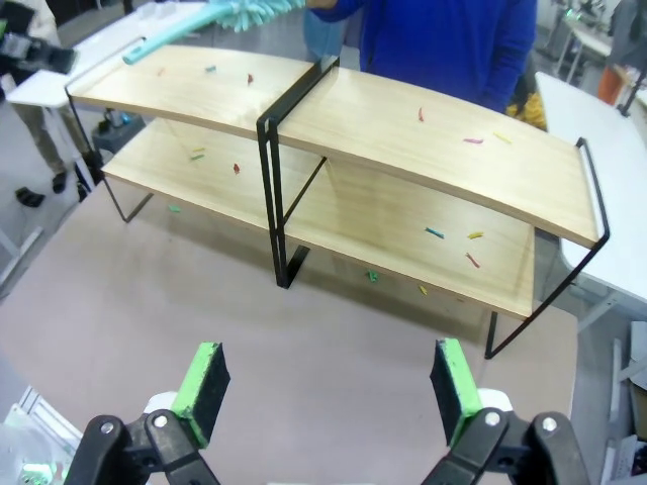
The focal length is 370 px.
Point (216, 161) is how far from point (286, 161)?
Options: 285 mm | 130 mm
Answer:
130 mm
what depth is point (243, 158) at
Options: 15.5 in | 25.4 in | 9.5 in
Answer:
25.4 in
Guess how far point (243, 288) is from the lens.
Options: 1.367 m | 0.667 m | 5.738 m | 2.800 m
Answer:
0.667 m
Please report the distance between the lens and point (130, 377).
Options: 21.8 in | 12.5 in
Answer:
21.8 in
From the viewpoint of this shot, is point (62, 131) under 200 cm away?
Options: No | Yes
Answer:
Yes
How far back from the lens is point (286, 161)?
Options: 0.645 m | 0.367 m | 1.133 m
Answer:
0.645 m
